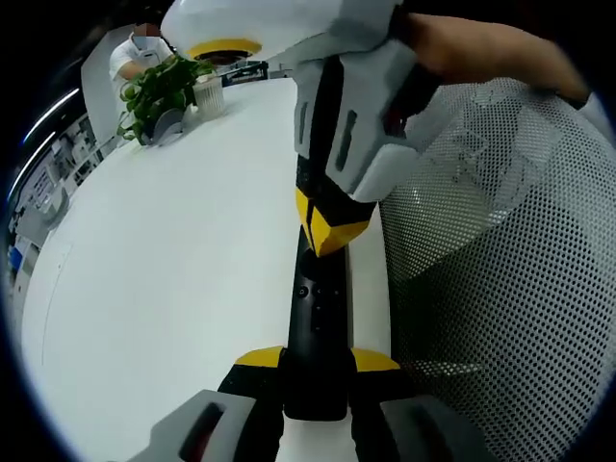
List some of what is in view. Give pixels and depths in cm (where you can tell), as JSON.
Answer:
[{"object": "remote", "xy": [316, 331], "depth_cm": 11.5}, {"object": "potted plant", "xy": [164, 91]}, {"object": "white table", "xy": [173, 260], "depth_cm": 16.4}]

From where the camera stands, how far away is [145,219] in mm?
199

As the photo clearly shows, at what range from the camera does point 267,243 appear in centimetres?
17.8

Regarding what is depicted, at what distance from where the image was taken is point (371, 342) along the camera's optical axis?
0.420 feet

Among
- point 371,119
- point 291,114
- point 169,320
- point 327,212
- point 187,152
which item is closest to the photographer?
point 371,119

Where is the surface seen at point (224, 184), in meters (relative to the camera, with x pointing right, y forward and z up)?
(-0.122, 0.234, 0.082)

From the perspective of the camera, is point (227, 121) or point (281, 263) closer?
point (281, 263)

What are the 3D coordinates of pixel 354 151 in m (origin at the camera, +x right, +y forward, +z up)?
(0.014, 0.073, 0.038)

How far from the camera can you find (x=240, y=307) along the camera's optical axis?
5.60 inches

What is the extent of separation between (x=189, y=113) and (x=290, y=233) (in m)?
0.601

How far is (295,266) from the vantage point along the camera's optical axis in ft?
0.506

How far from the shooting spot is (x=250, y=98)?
574 mm

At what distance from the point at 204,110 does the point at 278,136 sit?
1.065ft

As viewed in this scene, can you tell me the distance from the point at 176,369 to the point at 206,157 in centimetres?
31.9

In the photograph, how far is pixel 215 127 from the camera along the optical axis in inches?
15.17

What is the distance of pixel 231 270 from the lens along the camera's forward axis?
0.527 ft

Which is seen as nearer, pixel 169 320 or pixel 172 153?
pixel 169 320

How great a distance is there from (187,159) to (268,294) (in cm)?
31.8
